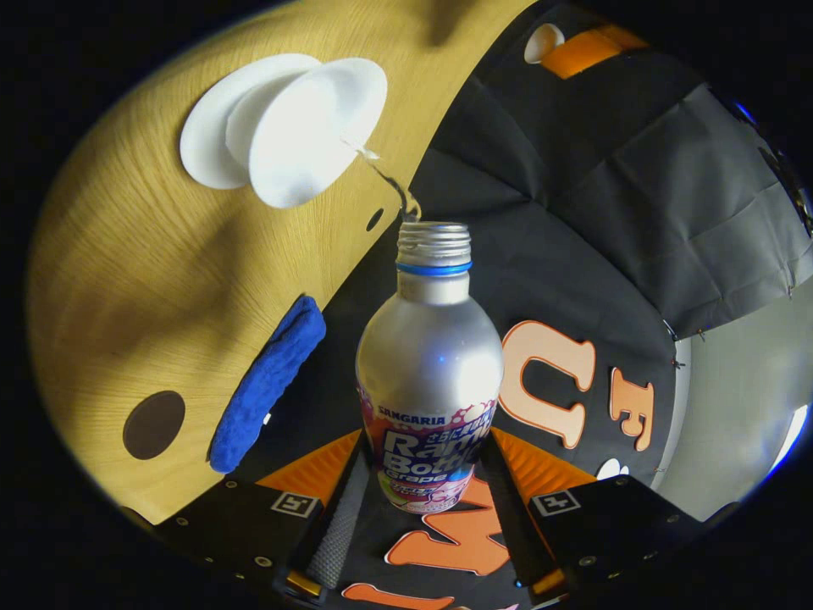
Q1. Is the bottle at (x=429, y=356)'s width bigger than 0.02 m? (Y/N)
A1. Y

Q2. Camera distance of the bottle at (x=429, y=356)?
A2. 91 mm

